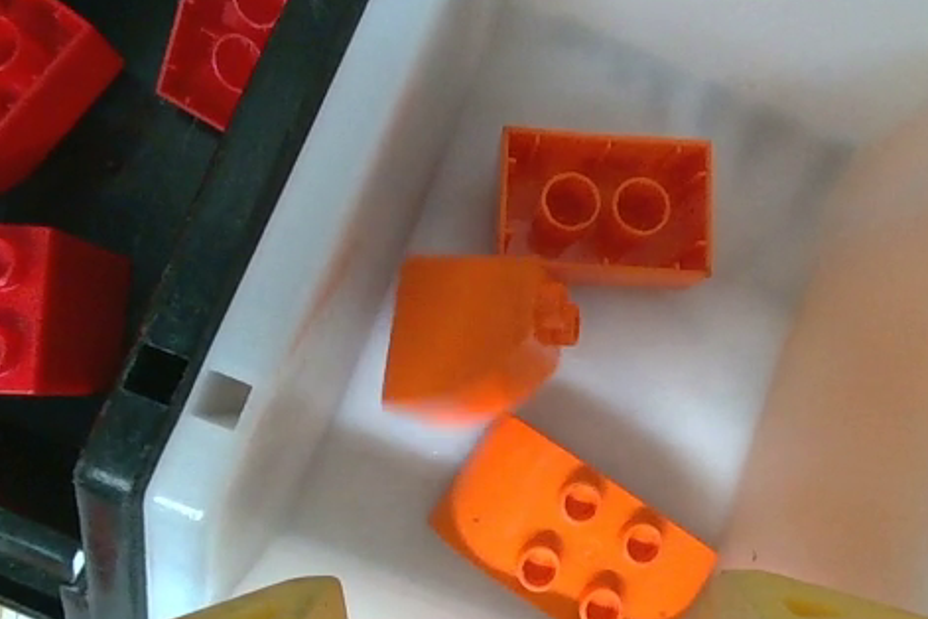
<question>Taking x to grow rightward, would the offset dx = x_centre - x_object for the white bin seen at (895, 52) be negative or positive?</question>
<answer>negative</answer>
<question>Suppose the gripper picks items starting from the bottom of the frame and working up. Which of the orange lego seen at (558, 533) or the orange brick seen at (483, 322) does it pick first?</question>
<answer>the orange lego</answer>
